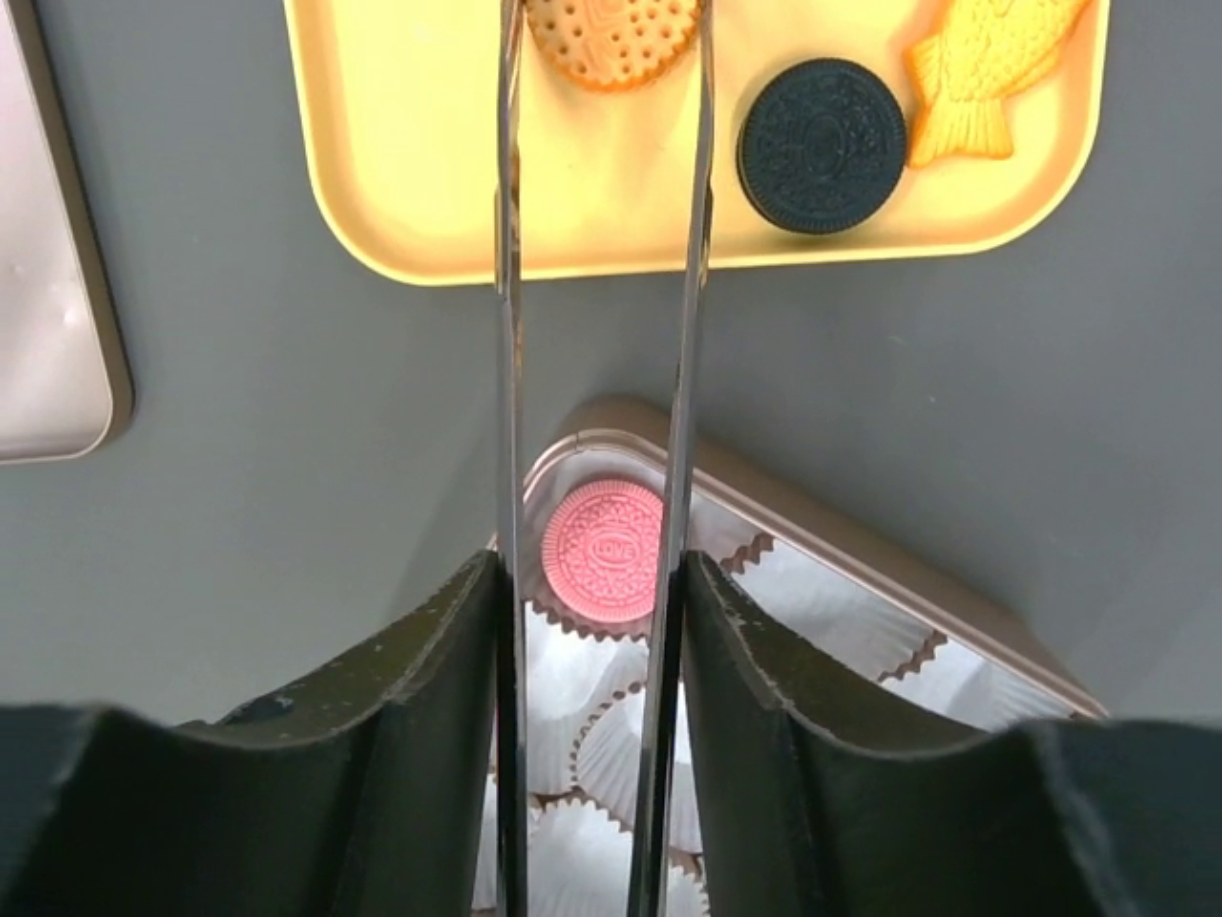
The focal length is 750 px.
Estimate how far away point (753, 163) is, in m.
0.209
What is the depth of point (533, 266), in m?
0.229
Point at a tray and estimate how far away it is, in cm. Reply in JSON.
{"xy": [440, 174], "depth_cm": 22.6}
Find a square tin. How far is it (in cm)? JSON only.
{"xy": [917, 581], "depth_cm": 22.0}
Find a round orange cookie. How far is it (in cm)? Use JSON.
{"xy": [611, 37], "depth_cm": 20.4}
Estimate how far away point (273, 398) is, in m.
0.250
